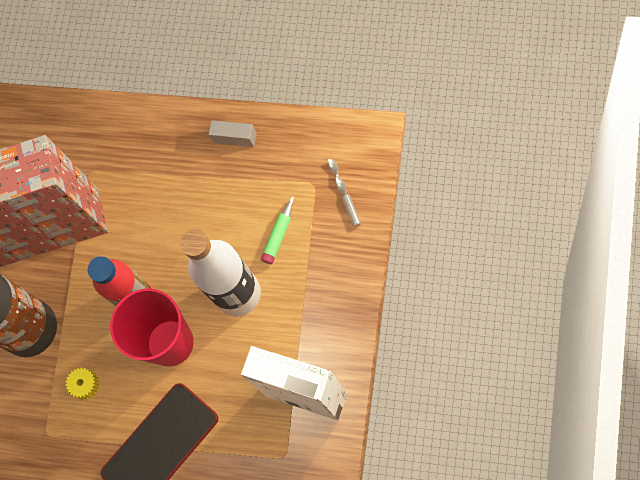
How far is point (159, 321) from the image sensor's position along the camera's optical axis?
58.47 inches

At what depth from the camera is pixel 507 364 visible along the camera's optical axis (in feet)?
7.410

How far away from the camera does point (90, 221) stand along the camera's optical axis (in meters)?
1.488

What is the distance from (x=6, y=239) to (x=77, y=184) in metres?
0.113

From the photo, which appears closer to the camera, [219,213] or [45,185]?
[45,185]

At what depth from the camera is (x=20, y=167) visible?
4.484ft

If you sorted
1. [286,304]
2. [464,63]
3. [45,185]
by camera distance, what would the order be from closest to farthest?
[45,185] < [286,304] < [464,63]

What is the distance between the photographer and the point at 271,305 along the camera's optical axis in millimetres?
1484

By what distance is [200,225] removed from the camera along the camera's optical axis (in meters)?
1.527

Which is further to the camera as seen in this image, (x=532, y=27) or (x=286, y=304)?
(x=532, y=27)

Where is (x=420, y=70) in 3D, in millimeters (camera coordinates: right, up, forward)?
(207, 350, 2451)

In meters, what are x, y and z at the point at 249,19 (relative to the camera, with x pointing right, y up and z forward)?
(-0.151, 0.471, 2.538)

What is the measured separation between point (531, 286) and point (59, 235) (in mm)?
1086

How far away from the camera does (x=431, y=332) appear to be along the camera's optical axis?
90.38 inches

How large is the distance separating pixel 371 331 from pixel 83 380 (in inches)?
14.23

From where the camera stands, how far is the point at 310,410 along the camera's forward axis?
1.426 metres

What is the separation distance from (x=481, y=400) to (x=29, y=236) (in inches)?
41.85
